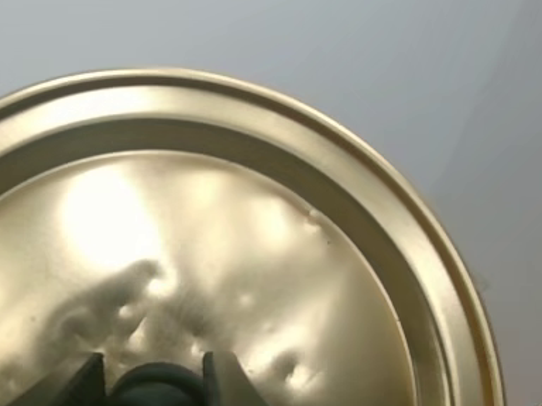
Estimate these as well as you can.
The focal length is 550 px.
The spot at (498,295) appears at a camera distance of 0.63 meters.
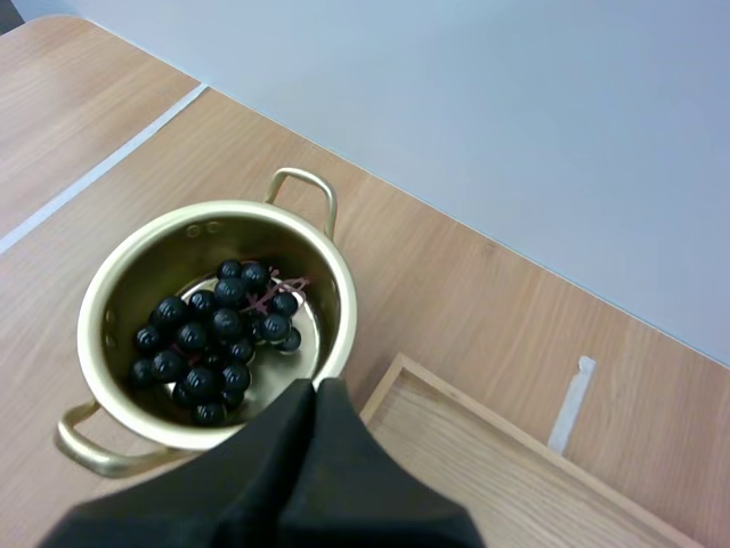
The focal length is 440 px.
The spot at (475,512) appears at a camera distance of 0.28 meters.
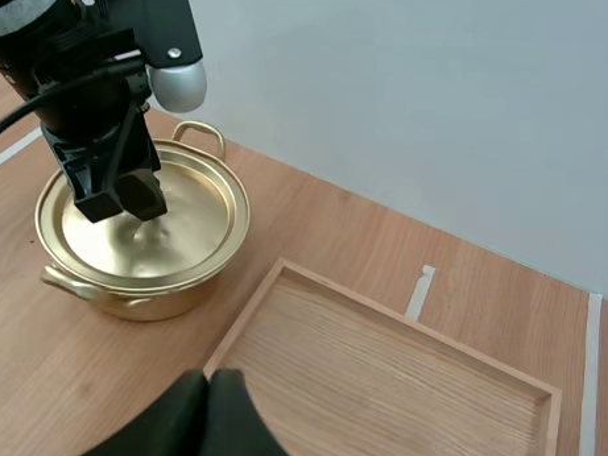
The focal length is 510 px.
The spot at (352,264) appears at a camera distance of 0.50 meters.
